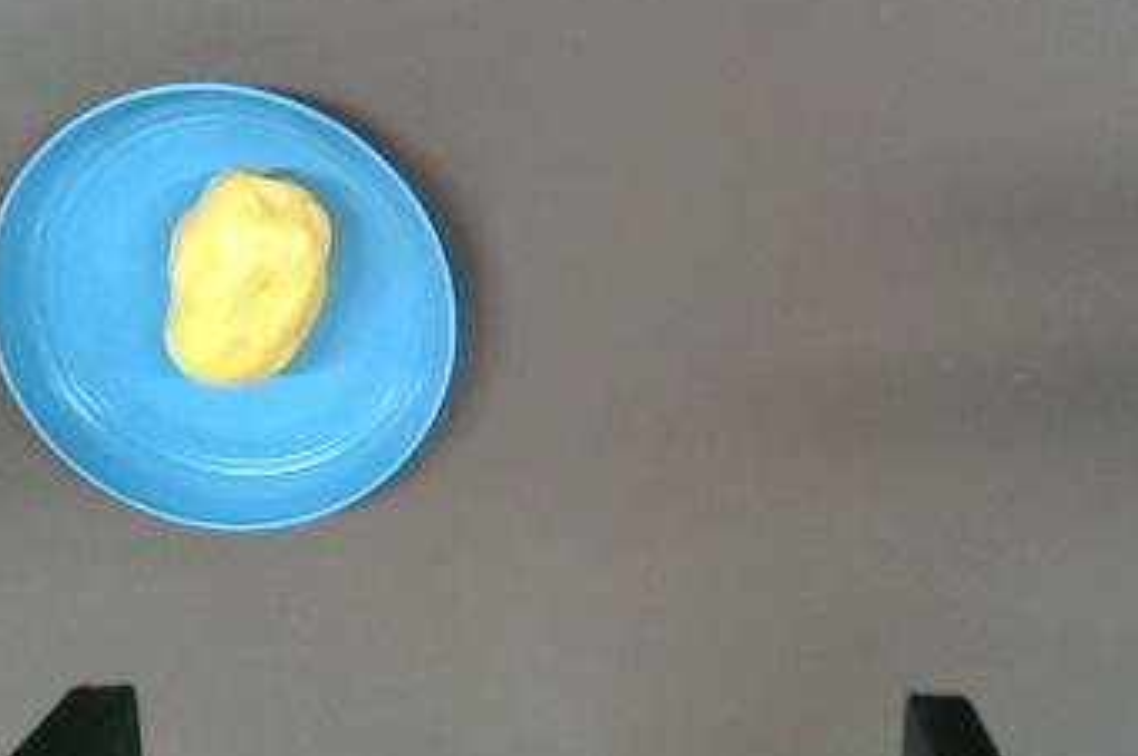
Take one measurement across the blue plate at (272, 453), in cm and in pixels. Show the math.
Physical size ≈ 19.5 cm
Edge pixels: (220, 85), (220, 526)
Apparent size = 526 − 85 = 441 px
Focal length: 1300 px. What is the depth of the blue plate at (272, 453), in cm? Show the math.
Depth = focal length × physical size ÷ apparent size = 1300 × 19.5 ÷ 441 = 57.5 cm
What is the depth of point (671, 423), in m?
0.58
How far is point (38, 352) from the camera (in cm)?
55.9
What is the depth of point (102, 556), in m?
0.59
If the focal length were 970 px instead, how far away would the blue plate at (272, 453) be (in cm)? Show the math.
Depth = focal length × physical size ÷ apparent size = 970 × 19.5 ÷ 441 = 42.9 cm
